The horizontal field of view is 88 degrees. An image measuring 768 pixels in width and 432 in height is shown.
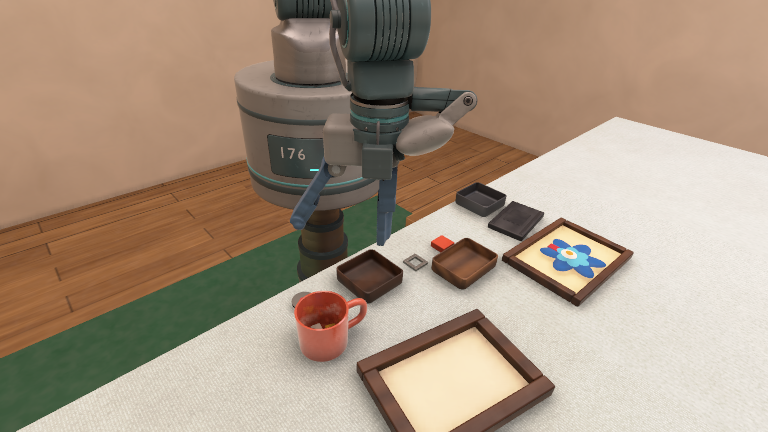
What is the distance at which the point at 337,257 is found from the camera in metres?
1.119

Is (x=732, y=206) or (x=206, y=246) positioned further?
(x=206, y=246)

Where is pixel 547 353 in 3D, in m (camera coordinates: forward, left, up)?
(0.604, -0.247, -0.208)

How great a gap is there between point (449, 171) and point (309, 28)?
210.5 cm

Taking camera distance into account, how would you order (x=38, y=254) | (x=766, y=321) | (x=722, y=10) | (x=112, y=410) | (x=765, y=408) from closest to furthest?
(x=112, y=410)
(x=765, y=408)
(x=766, y=321)
(x=38, y=254)
(x=722, y=10)

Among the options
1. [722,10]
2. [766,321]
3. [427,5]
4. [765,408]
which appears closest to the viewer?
[427,5]

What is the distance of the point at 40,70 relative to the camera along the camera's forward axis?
189.0 cm

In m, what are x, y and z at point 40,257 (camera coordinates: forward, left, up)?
(1.872, 1.612, -0.195)

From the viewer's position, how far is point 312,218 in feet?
3.461

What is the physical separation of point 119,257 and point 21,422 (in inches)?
32.10

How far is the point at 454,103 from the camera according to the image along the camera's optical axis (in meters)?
0.406

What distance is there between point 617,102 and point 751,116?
2.156ft

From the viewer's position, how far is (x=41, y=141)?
200.4cm

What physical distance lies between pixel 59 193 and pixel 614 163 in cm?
262.0

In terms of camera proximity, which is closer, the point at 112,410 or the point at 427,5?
the point at 427,5

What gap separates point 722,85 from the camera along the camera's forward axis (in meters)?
2.138

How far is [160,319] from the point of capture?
5.167ft

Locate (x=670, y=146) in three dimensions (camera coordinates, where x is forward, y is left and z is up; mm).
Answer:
(1325, -952, 231)

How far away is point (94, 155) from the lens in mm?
2187

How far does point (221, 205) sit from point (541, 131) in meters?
2.289

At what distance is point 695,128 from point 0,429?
10.949ft

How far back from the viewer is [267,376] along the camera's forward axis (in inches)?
21.78

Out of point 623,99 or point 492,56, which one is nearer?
point 623,99
